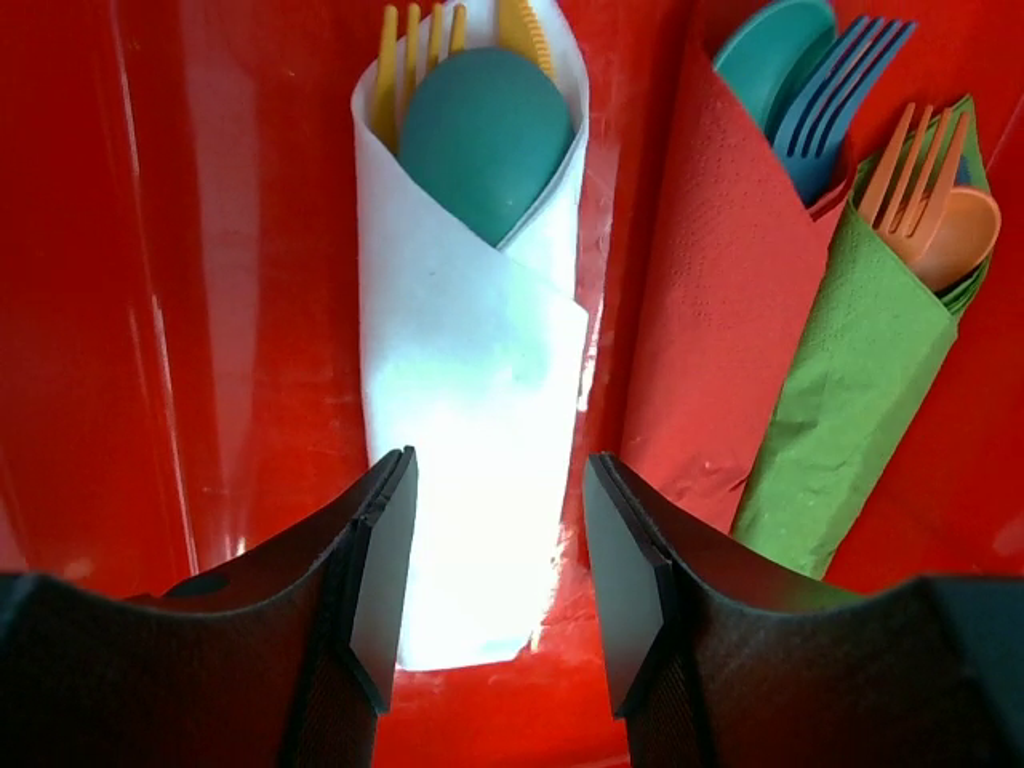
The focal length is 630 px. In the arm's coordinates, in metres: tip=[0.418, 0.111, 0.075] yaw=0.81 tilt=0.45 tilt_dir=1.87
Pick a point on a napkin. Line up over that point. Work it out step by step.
Napkin: at (471, 327)
Going straight down, the gripper lands at: (477, 409)
Error right in the picture: about -0.002 m
Error up in the picture: about 0.025 m
Picture right, in the arm's axes = (cos(yaw), sin(yaw)) = (cos(0.81), sin(0.81)) = (0.689, 0.724)
Picture up, in the arm's axes = (-sin(yaw), cos(yaw)) = (-0.724, 0.689)
Move = error right * picture right + error up * picture up = -0.002 * (0.689, 0.724) + 0.025 * (-0.724, 0.689) = (-0.019, 0.016) m
Goal = tip + move = (0.418, 0.111) + (-0.019, 0.016) = (0.399, 0.127) m
Length of the move = sqrt((-0.019)^2 + 0.016^2) = 0.025 m
Already lined up (within 0.02 m)? 0.025 >= 0.02, so no
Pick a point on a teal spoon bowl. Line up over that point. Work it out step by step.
Teal spoon bowl: at (488, 132)
Going straight down, the gripper lands at: (477, 409)
Error right in the picture: about 0.005 m
Error up in the picture: about 0.071 m
Picture right, in the arm's axes = (cos(yaw), sin(yaw)) = (cos(0.81), sin(0.81)) = (0.689, 0.724)
Picture up, in the arm's axes = (-sin(yaw), cos(yaw)) = (-0.724, 0.689)
Move = error right * picture right + error up * picture up = 0.005 * (0.689, 0.724) + 0.071 * (-0.724, 0.689) = (-0.048, 0.053) m
Goal = tip + move = (0.418, 0.111) + (-0.048, 0.053) = (0.370, 0.164) m
Length of the move = sqrt((-0.048)^2 + 0.053^2) = 0.072 m
Already lined up (within 0.02 m)? 0.072 >= 0.02, so no
